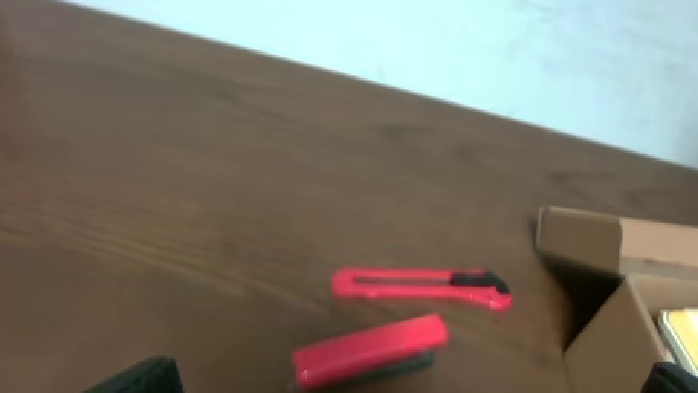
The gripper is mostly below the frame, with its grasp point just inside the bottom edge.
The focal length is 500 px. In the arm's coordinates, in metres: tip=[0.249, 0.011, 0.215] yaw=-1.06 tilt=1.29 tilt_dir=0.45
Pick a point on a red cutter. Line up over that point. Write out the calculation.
Red cutter: pixel (474, 286)
Where the gripper would land: below the picture
Offset right in the picture ≈ 0.105 m
Offset up in the picture ≈ 0.212 m
Picture right, in the arm's axes = (cos(yaw), sin(yaw)) = (cos(-1.06), sin(-1.06)) = (0.489, -0.872)
Picture up, in the arm's axes = (-sin(yaw), cos(yaw)) = (0.872, 0.489)
Move = offset right * picture right + offset up * picture up = 0.105 * (0.489, -0.872) + 0.212 * (0.872, 0.489) = (0.236, 0.012) m
New position = tip + move = (0.249, 0.011) + (0.236, 0.012) = (0.485, 0.023) m
Length of the move = sqrt(0.236^2 + 0.012^2) = 0.236 m
Lined up before the move (within 0.02 m)? 0.236 >= 0.02, so no
